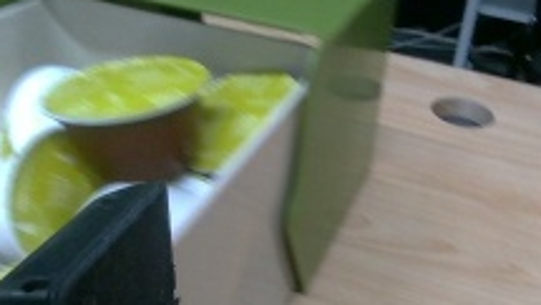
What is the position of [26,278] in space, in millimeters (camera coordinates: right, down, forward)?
(-27, 14, 63)

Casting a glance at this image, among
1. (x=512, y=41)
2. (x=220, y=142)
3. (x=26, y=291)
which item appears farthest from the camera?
(x=512, y=41)

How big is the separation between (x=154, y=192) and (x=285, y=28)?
0.122 meters

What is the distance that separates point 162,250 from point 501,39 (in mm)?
2245

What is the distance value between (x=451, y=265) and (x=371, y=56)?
0.116 metres

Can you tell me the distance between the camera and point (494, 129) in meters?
0.401

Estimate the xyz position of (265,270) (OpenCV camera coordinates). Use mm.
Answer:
(-1, 44, 203)

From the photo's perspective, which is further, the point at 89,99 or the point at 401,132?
the point at 401,132

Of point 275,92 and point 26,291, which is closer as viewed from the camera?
point 26,291

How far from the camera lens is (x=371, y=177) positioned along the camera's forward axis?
344 millimetres

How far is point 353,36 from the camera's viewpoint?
0.220 metres

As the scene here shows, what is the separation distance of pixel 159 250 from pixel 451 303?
0.677ft

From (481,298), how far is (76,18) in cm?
22.7

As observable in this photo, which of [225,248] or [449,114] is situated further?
[449,114]

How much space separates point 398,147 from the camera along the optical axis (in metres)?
0.376

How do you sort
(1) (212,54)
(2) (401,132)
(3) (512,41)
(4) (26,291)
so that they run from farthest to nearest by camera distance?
(3) (512,41), (2) (401,132), (1) (212,54), (4) (26,291)

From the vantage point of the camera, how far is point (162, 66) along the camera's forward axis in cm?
19.5

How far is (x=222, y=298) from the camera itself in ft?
0.545

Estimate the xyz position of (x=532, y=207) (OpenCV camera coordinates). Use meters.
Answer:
(0.161, 0.034, 0.320)

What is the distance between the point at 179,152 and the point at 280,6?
0.079m

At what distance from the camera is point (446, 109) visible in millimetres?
443

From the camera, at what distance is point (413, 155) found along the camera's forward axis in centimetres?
36.8

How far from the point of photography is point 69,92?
183 mm
